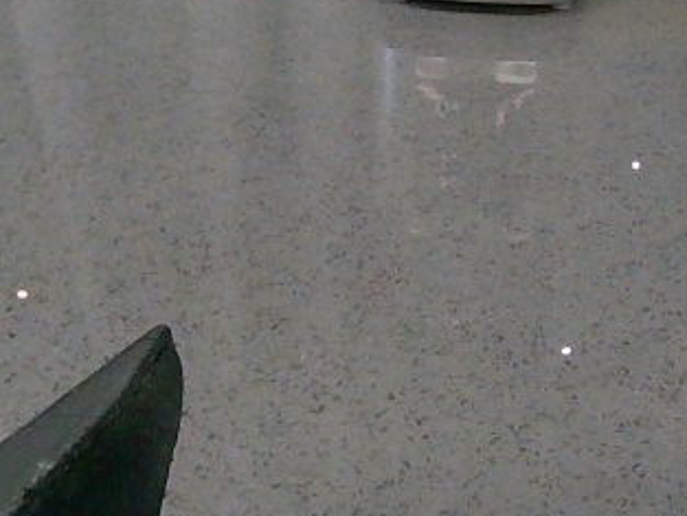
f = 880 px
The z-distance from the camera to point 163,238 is 14.8 in.
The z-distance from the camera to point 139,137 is 17.6 in.
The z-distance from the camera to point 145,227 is 15.1 in.
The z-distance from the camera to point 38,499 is 3.0 in.
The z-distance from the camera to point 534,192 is 15.6 in.
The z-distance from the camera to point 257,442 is 11.2 in.
